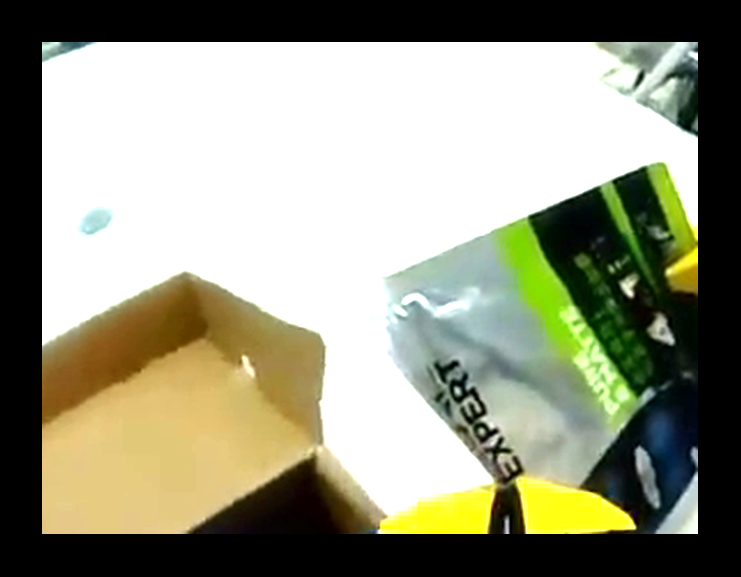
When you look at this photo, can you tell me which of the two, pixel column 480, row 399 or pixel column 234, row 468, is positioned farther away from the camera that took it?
Pixel column 234, row 468 sits farther back.
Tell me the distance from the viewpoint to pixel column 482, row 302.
Its depth is about 13.7 centimeters.
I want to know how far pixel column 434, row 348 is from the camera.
It's roughly 12.6 centimeters from the lens.
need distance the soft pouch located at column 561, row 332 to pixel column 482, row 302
That's roughly 3.0 centimeters.
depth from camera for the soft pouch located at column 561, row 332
Roughly 14.3 centimeters from the viewpoint.
